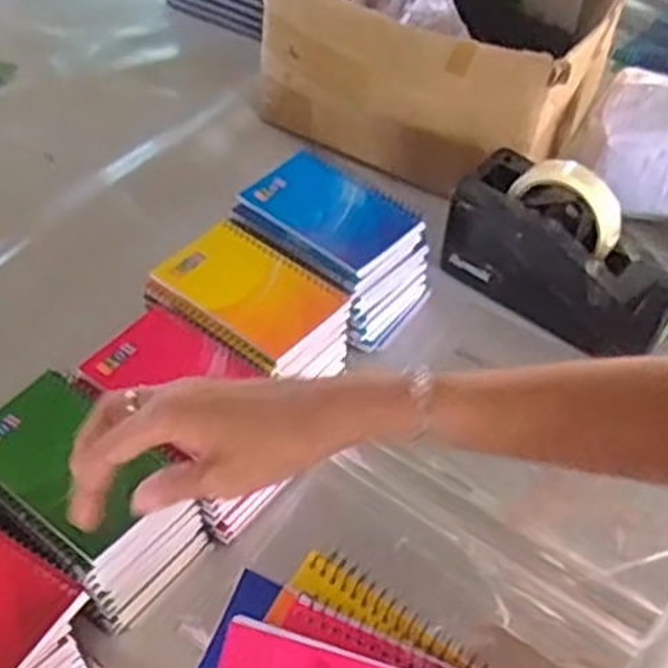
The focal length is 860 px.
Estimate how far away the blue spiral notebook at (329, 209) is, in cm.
69.9
